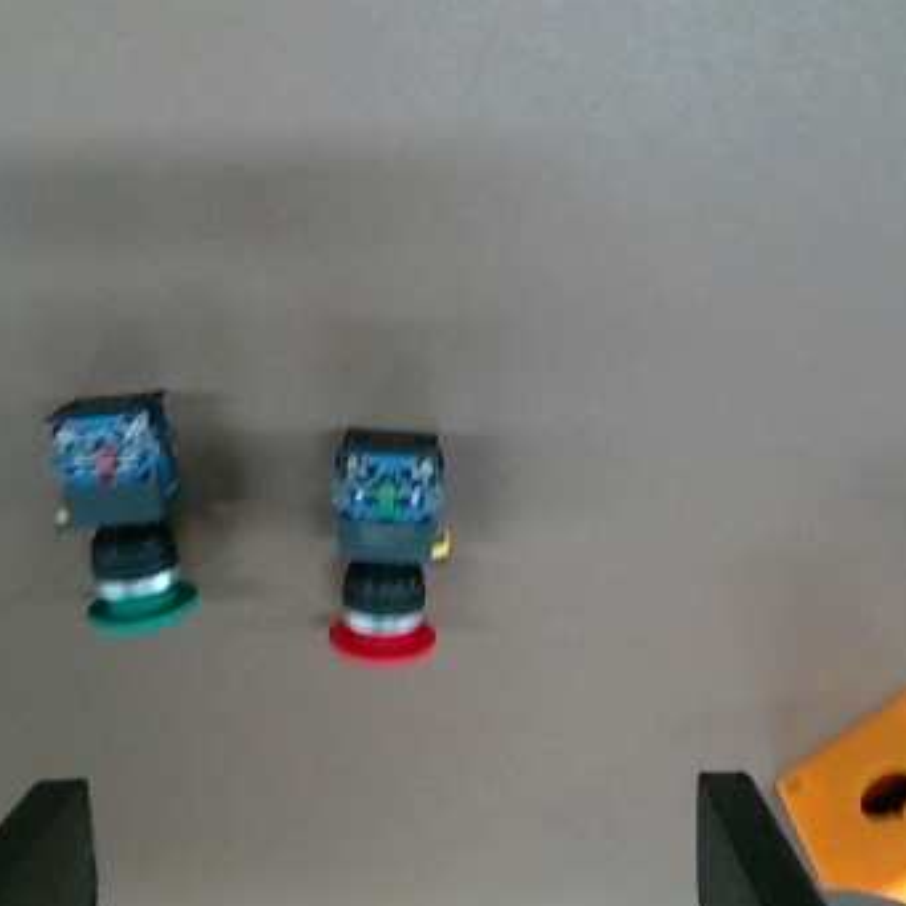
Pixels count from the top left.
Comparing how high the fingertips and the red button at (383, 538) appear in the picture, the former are lower.
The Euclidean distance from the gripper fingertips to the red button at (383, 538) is 18 cm.
